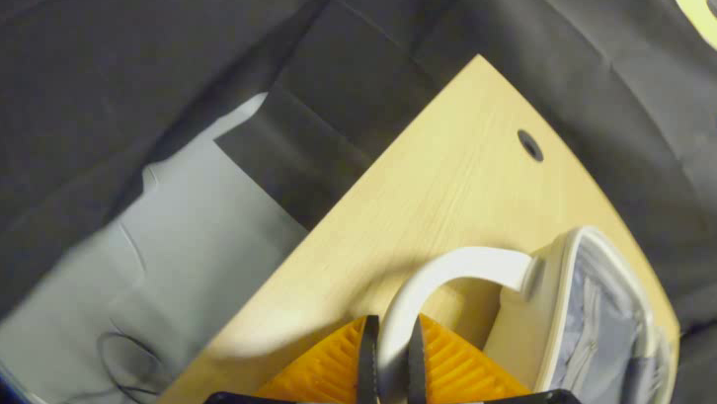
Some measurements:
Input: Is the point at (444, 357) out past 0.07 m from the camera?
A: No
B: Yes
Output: B: Yes
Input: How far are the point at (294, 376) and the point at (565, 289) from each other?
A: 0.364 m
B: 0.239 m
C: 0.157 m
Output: C: 0.157 m
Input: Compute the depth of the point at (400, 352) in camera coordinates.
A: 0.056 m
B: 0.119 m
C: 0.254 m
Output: B: 0.119 m
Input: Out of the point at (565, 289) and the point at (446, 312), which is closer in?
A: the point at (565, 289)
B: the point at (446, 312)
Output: A: the point at (565, 289)
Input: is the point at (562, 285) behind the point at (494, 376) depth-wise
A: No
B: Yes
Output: B: Yes
